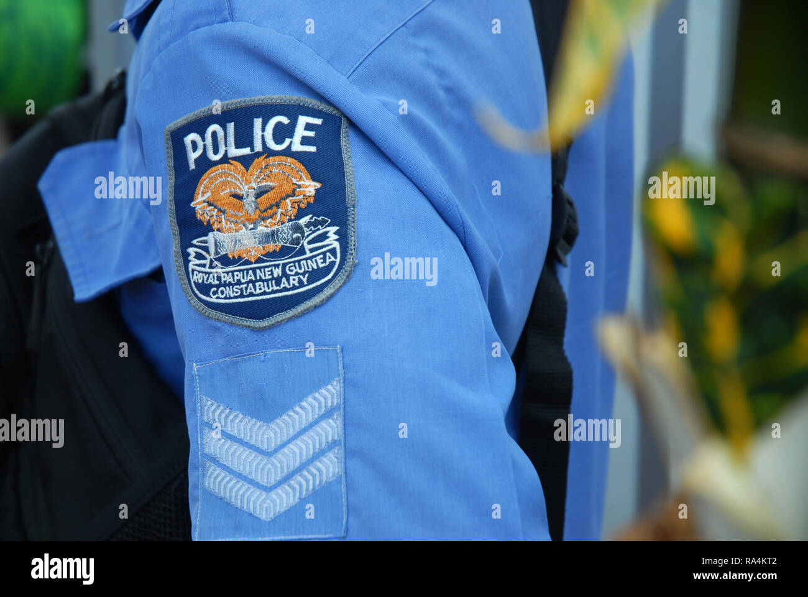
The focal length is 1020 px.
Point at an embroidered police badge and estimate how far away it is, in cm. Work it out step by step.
Position in the image: (261, 207)
Edge pixels: (259, 328), (264, 97)
Apparent span = √((264 − 259)² + (328 − 97)²) = 231 px
Physical span ≈ 10.4 cm
Depth = focal length × physical span ÷ apparent span = 1020 × 10.4 ÷ 231 = 45.9 cm
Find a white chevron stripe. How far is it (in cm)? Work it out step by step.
Position in the image: (275, 496)
Edge pixels: (209, 491), (340, 473)
Apparent span = √((340 − 209)² + (491 − 473)²) = 132 px
Physical span ≈ 5.8 cm
Depth = focal length × physical span ÷ apparent span = 1020 × 5.8 ÷ 132 = 44.8 cm
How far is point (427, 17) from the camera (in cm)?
48.7
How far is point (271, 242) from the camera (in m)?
0.459
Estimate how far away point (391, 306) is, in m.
0.443
